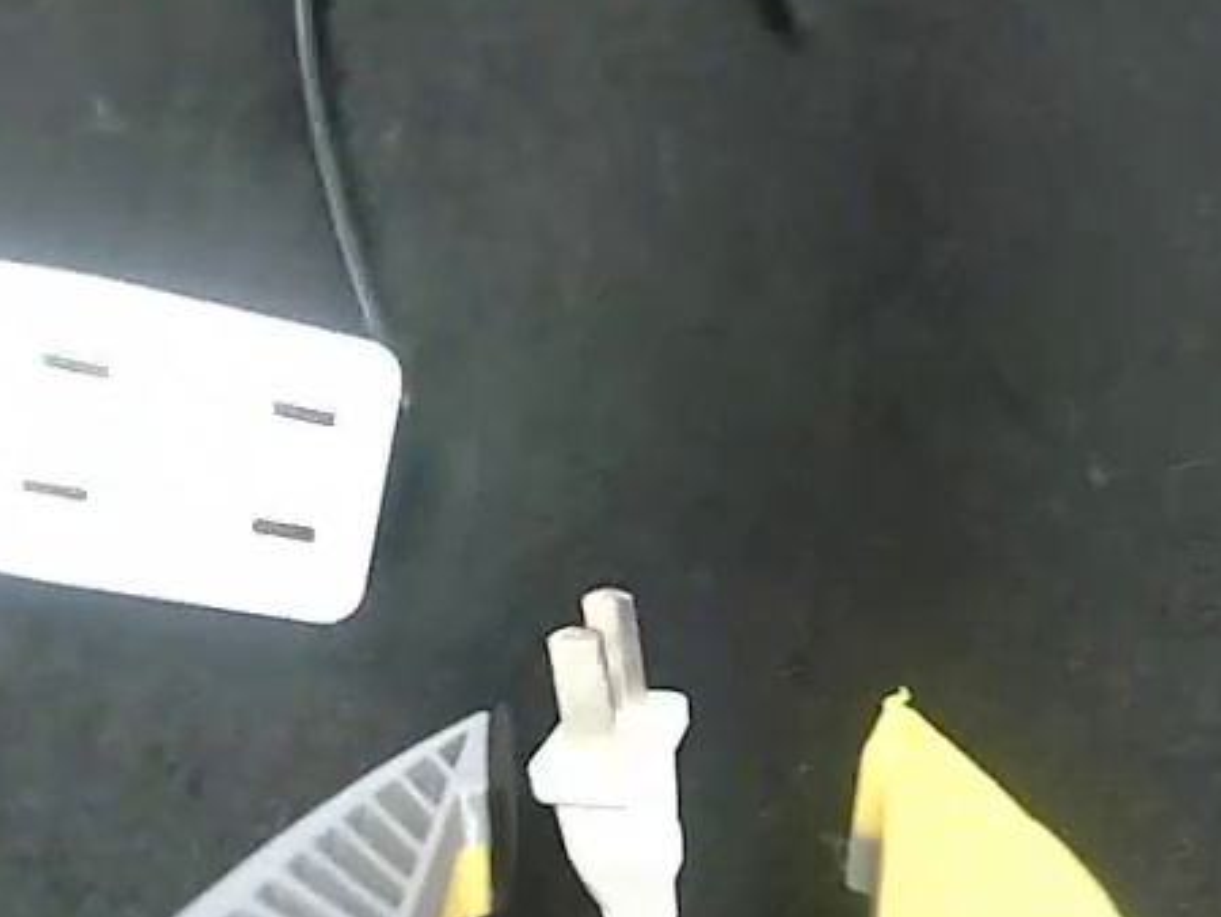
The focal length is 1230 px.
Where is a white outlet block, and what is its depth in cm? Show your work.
Location: (109, 470)
Edges: (53, 581), (110, 280)
Span in pixels = √((110 - 53)² + (581 - 280)²) = 306 px
Actual span ≈ 3.0 cm
Distance from the camera = focal length × actual span / span in pixels = 1230 × 3.0 / 306 = 12.1 cm
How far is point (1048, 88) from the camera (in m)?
0.177
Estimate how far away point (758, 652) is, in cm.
16.6
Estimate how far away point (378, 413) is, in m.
0.129
